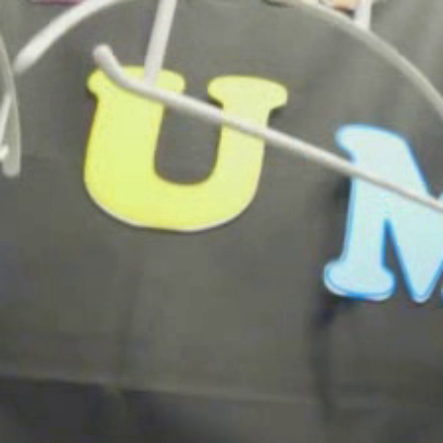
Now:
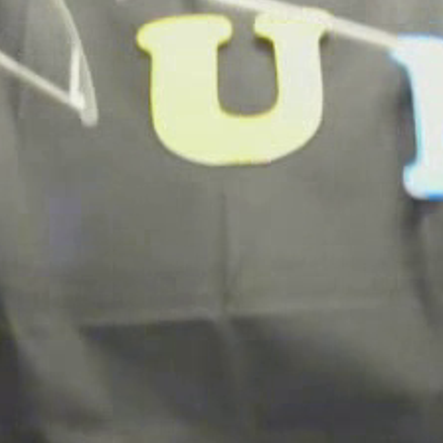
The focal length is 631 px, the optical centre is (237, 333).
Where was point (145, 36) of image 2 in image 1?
[96, 80]
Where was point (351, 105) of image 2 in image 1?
[286, 188]
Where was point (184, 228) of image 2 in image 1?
[93, 287]
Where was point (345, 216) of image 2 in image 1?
[258, 302]
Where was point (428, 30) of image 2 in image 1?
[379, 122]
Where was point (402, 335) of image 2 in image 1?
[292, 428]
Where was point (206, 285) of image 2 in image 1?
[104, 349]
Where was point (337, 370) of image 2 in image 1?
out of view
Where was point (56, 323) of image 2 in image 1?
out of view
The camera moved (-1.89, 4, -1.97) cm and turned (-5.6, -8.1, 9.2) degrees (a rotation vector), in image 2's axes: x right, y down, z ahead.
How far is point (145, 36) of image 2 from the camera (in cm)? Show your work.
In image 1: (96, 80)
Lens distortion: too large to triangulate
Depth ≈ 98.5 cm
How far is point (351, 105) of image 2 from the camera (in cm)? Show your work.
In image 1: (286, 188)
Lens distortion: too large to triangulate
Depth ≈ 94.0 cm
